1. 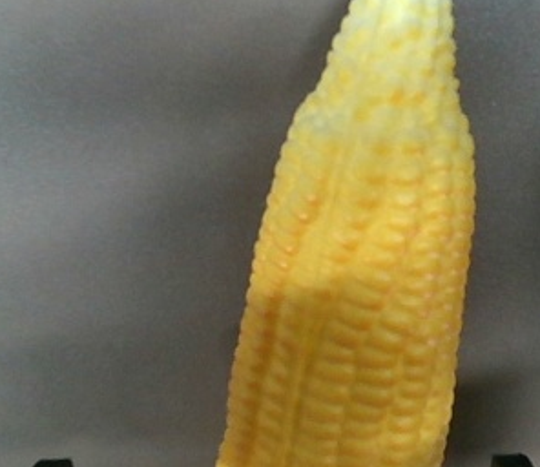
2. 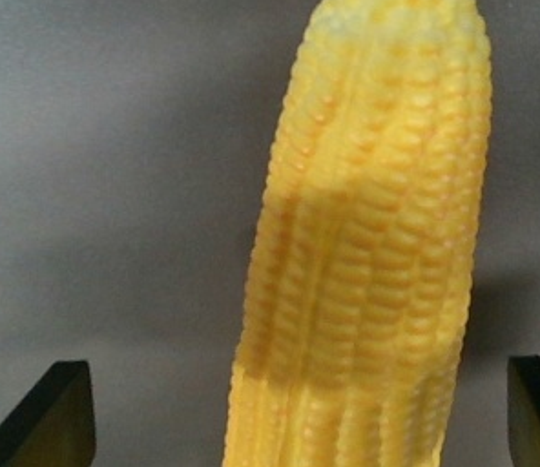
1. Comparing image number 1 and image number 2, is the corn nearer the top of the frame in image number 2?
Yes
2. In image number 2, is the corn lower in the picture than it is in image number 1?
No
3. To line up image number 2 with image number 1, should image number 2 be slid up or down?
Down
